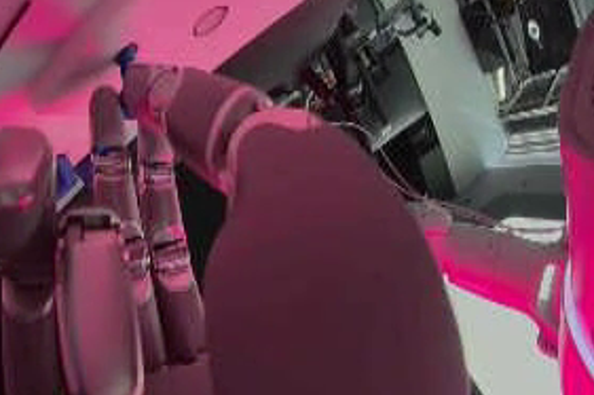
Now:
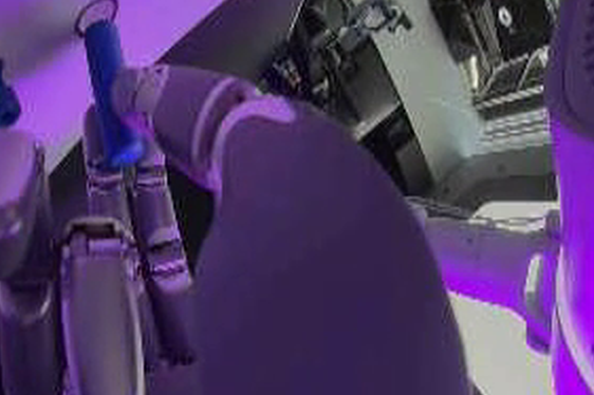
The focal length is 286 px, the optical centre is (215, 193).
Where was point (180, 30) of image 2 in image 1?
[255, 25]
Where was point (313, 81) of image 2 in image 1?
[349, 83]
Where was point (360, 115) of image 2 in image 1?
[387, 119]
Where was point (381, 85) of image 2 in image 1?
[408, 91]
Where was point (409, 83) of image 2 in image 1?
[435, 90]
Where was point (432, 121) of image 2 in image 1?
[457, 130]
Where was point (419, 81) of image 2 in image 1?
[446, 89]
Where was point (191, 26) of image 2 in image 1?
[263, 22]
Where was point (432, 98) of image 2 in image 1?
[458, 107]
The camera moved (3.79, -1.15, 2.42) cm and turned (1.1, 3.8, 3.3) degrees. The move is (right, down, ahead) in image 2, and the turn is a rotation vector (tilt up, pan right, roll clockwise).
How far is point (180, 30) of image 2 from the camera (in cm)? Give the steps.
In image 1: (255, 25)
Lens distortion: too large to triangulate
Depth by eye ≈ 19.8 cm
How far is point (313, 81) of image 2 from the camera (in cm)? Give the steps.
In image 1: (349, 83)
Lens distortion: too large to triangulate
Depth by eye ≈ 52.8 cm
